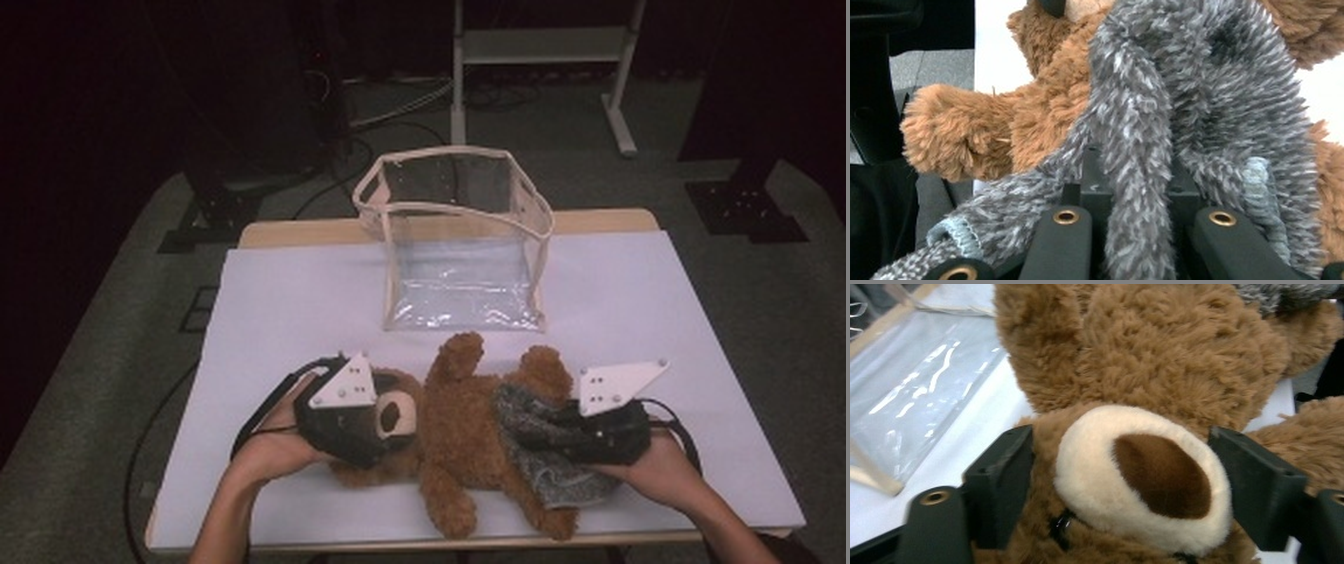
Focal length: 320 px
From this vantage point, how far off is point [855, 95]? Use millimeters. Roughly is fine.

398 mm.

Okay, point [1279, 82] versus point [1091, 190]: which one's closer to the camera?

Point [1091, 190].

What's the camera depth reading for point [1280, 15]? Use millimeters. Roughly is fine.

123 mm.

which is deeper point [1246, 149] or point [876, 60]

Point [876, 60].

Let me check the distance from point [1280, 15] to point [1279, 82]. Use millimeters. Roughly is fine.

37 mm.

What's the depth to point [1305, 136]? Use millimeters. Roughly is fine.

105 mm.

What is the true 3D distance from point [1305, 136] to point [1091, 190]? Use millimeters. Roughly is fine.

77 mm.

